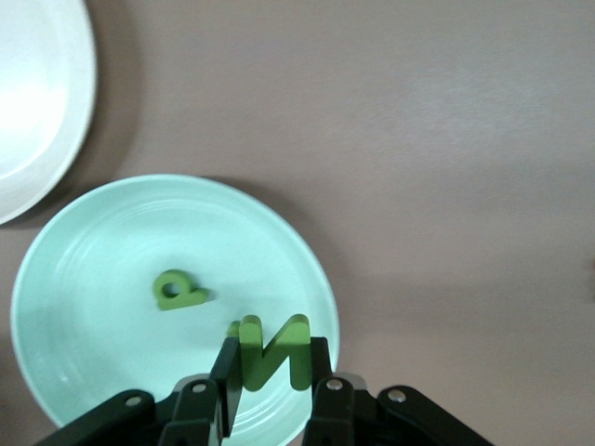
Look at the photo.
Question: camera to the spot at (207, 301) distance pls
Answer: 237 mm

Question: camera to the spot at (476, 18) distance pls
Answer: 208 mm

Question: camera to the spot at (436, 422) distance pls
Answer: 96 mm

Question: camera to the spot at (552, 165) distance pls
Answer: 223 mm

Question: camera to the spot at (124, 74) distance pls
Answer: 218 mm

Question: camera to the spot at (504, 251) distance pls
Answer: 233 mm

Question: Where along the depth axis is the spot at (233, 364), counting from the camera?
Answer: 138 mm

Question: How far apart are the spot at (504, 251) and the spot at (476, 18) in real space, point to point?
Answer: 144 mm

